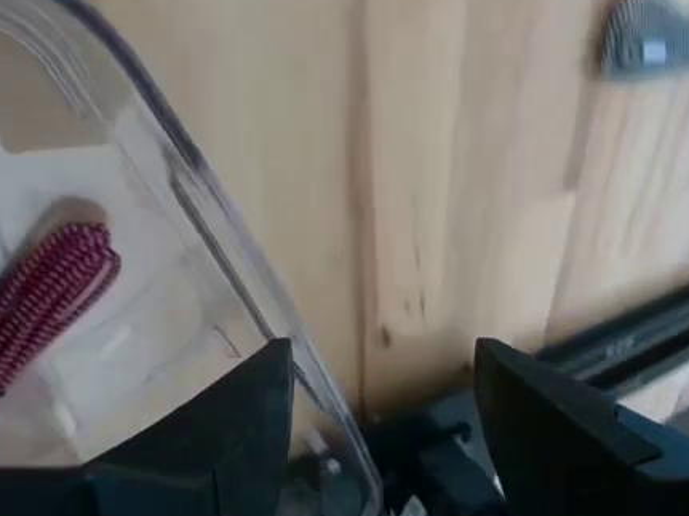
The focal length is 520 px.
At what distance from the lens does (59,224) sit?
173 millimetres

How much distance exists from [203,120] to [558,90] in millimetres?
176

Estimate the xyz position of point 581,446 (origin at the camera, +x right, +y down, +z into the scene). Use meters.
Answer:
(0.031, 0.025, 0.068)

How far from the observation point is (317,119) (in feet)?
0.661

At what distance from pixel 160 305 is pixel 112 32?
0.099 metres

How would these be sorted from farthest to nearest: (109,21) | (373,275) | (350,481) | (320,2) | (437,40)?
(350,481)
(373,275)
(437,40)
(320,2)
(109,21)

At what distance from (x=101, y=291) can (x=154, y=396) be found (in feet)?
0.210

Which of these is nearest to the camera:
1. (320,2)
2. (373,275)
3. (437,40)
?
(320,2)

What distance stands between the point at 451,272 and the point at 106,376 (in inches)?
6.79

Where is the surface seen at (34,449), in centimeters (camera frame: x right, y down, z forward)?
(-12.5, 7.7, 20.4)

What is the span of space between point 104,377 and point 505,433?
171 millimetres

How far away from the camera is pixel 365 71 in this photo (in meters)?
0.203

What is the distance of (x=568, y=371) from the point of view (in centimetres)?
35.7

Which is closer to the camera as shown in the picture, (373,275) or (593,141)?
(373,275)

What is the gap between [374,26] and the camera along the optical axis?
7.73 inches

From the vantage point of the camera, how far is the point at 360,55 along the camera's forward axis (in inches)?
7.81

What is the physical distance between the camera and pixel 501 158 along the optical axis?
259 mm

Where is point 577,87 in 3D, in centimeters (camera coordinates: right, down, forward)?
(11.8, -8.6, 26.3)

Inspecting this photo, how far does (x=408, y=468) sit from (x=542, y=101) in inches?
8.05

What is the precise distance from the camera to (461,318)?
297 mm

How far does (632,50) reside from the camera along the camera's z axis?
253mm

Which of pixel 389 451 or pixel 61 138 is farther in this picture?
pixel 389 451

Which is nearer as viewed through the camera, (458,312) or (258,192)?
(258,192)
